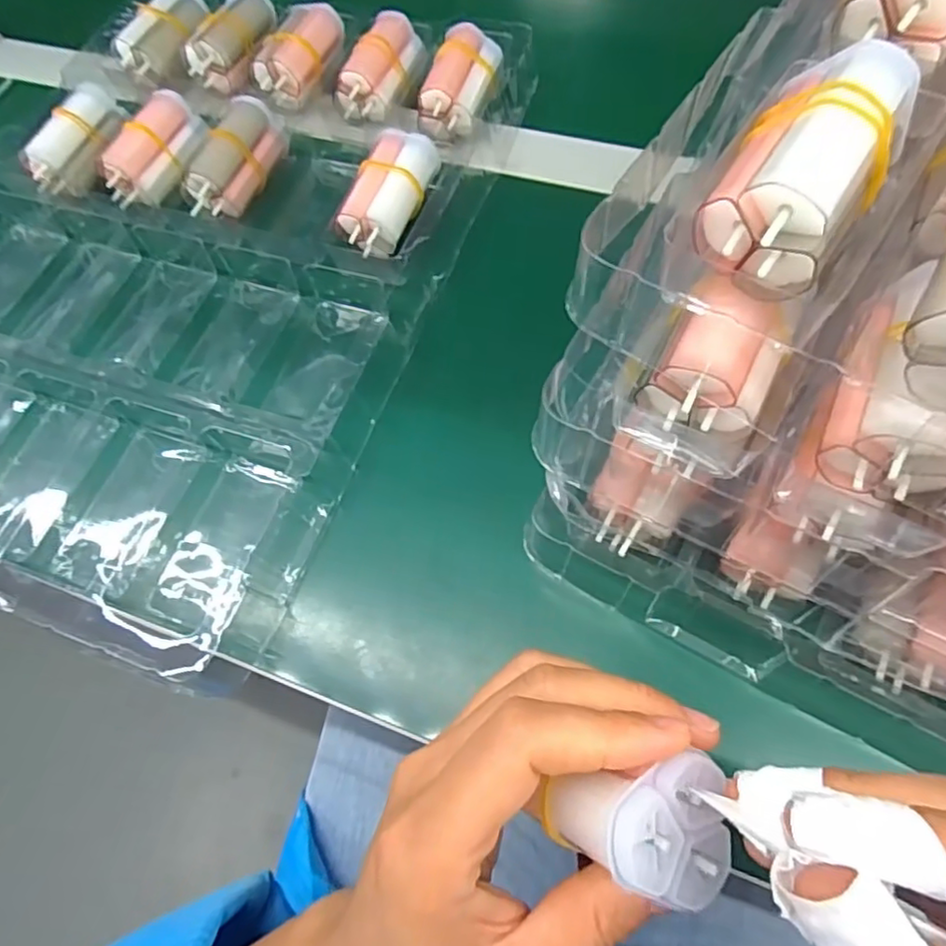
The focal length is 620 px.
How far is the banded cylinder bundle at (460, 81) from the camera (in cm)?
35.3
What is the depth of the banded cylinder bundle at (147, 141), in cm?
35.4
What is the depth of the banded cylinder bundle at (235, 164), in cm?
35.0
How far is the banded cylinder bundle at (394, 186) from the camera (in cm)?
32.4
